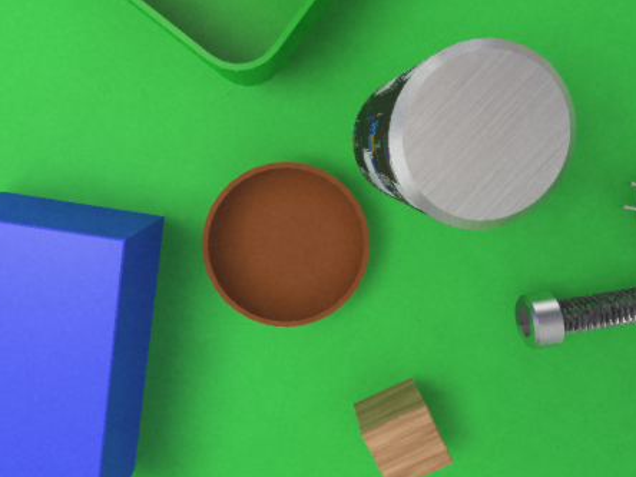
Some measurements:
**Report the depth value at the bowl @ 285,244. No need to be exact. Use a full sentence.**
Looking through the camera, the bowl @ 285,244 is about 32 centimeters away.

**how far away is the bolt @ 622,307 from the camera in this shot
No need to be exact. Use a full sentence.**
The camera's distance to the bolt @ 622,307 comes out to 32 centimeters.

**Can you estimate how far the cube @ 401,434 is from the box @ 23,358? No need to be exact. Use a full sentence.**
Taking depth into account, the box @ 23,358 and the cube @ 401,434 are 19 centimeters apart.

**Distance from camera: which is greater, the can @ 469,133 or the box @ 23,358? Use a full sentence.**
Of the can @ 469,133 and the box @ 23,358, the one sitting further away is the box.

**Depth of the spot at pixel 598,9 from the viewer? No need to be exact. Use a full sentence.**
The depth at the spot at pixel 598,9 is 32 centimeters.

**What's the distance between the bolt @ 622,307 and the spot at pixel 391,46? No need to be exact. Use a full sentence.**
Between the bolt @ 622,307 and the spot at pixel 391,46, the distance is 19 centimeters.

